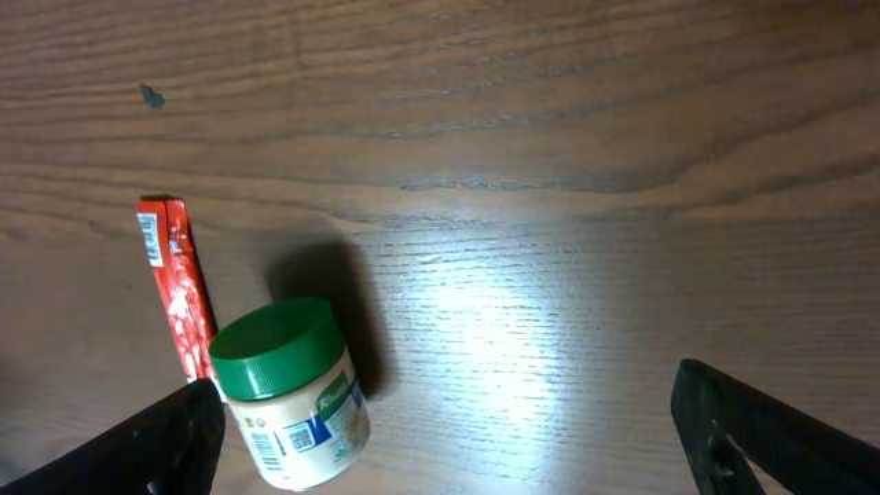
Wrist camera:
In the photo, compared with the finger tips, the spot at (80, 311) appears higher.
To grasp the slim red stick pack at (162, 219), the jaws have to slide left.
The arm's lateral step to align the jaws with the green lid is 7.4cm left.
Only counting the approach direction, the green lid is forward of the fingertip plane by 10.0cm.
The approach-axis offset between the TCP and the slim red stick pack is 17.6cm.
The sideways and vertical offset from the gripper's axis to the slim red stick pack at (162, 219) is 16.5cm left and 2.5cm down.
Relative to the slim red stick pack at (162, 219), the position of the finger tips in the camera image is lower.
